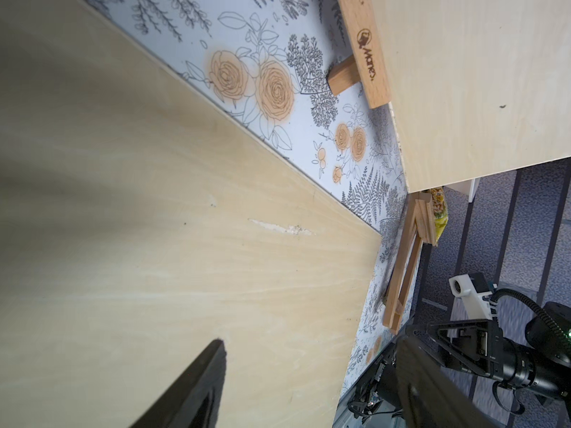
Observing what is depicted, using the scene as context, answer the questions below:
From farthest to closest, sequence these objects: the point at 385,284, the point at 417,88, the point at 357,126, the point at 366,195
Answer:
the point at 385,284, the point at 366,195, the point at 357,126, the point at 417,88

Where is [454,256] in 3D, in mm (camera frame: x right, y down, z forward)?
(510, 120, 677)

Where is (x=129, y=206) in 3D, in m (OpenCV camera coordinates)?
(-0.074, -0.003, 0.124)

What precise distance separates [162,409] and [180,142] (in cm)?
11.3

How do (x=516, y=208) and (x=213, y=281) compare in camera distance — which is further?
(x=516, y=208)

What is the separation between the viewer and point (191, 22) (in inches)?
5.44

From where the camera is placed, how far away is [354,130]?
285 millimetres

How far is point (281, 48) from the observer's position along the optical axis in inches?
7.31

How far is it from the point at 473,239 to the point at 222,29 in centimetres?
78.6

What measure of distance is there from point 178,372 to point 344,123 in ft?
0.843

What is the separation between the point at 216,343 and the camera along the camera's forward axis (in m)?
0.095

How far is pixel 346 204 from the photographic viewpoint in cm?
29.9

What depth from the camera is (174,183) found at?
13.8cm

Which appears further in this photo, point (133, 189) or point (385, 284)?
point (385, 284)

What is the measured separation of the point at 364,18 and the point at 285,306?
22.8 centimetres

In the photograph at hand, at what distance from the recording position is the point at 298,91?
20.7cm

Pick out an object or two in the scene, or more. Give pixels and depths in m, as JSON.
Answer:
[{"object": "board", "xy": [147, 241], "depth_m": 0.132}]

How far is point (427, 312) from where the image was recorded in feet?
2.380
